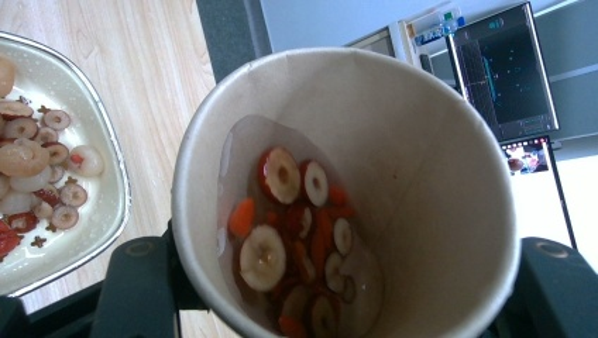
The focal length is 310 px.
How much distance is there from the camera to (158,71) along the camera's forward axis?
1.325 ft

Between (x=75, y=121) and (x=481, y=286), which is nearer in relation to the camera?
(x=481, y=286)

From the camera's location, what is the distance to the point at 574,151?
159.6 cm

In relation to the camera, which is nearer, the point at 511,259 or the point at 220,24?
the point at 511,259

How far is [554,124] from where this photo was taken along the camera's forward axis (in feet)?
4.512

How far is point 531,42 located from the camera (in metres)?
1.377

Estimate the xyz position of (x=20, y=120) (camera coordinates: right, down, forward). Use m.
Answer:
(-0.166, -0.029, 0.182)

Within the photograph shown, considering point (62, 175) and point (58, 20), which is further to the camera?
point (58, 20)

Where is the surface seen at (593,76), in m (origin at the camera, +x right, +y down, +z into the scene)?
(1.475, -0.461, 1.527)

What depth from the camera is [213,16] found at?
141.0 cm

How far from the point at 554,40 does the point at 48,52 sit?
2.109m

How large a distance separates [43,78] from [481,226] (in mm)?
254

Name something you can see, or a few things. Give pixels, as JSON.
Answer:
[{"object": "paper cup", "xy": [394, 127]}]

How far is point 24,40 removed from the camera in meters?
0.181

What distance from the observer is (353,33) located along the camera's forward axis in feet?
4.553

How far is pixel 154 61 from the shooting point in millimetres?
401

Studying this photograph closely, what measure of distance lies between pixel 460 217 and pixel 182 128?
397 millimetres

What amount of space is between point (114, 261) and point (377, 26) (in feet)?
4.833
